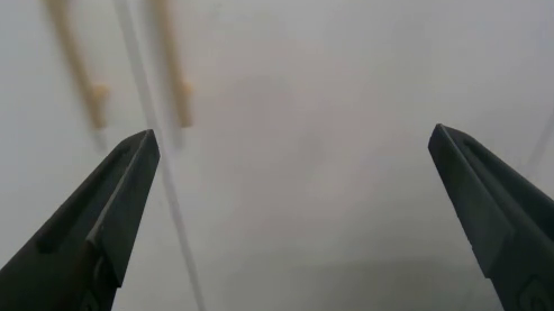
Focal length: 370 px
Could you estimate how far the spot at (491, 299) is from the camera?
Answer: about 56.8 centimetres
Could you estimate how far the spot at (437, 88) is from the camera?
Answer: about 33.5 centimetres
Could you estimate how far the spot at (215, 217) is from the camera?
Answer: about 42.3 centimetres
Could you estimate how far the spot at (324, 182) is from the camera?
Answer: about 39.8 centimetres
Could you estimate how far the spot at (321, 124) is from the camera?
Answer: about 35.1 centimetres
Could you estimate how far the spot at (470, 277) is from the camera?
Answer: about 52.7 centimetres
